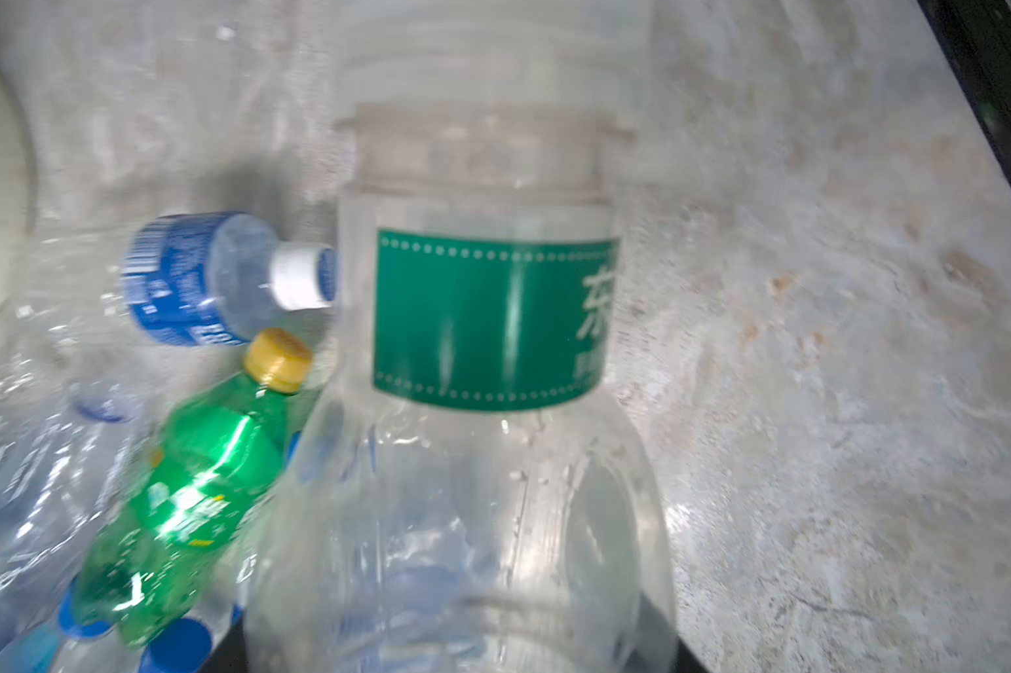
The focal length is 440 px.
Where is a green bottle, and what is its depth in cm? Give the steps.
Location: (154, 554)
Edges: (158, 461), (243, 515)
Size in pixels = sqrt((243 - 158)^2 + (515 - 461)^2) = 101 px
Actual size: about 4.4 cm
Distance = focal length * actual size / size in pixels = 440 * 4.4 / 101 = 19.2 cm
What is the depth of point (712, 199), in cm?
21.2
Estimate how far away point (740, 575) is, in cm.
20.7
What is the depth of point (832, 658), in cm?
19.9
